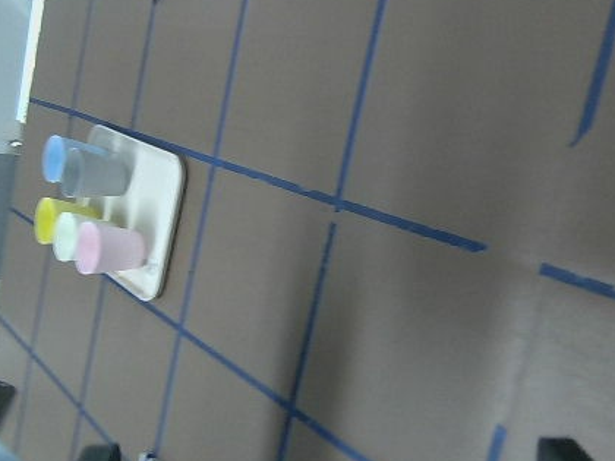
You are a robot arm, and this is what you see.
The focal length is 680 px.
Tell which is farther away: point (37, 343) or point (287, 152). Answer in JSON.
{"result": "point (37, 343)"}
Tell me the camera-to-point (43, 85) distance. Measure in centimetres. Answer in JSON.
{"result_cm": 135}
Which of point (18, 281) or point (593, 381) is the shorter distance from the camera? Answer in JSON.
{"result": "point (593, 381)"}
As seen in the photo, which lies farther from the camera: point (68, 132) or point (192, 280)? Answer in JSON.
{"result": "point (68, 132)"}
